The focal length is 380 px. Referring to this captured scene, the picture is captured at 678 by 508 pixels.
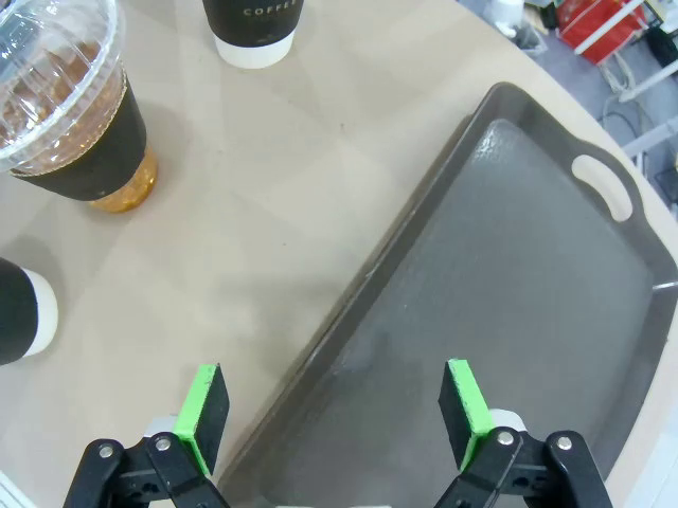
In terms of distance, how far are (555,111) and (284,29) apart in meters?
0.26

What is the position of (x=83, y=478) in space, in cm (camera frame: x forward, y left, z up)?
(6.8, 6.3, -5.2)

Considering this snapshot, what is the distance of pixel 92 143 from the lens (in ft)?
0.43

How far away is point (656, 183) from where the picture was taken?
5.184 ft

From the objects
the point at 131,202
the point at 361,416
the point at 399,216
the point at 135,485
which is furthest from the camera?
the point at 399,216

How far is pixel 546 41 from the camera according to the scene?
5.080 feet

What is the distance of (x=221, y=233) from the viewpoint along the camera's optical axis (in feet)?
0.80

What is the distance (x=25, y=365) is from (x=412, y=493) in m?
0.30

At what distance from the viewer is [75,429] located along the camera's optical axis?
20.8cm

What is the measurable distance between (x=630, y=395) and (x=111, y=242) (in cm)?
45.8

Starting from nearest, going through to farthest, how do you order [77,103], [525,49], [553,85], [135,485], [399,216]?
[135,485], [77,103], [399,216], [553,85], [525,49]

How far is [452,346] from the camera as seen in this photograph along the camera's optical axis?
0.26 meters

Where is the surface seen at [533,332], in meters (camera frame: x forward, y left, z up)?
(0.273, -0.153, -0.054)

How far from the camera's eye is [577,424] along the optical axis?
27.3 cm

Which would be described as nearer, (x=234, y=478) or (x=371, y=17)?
(x=234, y=478)

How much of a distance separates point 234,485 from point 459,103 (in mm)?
337

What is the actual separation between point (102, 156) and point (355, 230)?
0.545 ft

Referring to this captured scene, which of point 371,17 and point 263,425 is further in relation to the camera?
point 371,17

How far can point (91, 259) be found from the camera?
0.23 meters

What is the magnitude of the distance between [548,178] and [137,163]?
0.31 meters

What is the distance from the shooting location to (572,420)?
273 mm

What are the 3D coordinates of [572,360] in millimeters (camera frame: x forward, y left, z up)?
(279, -199, -82)
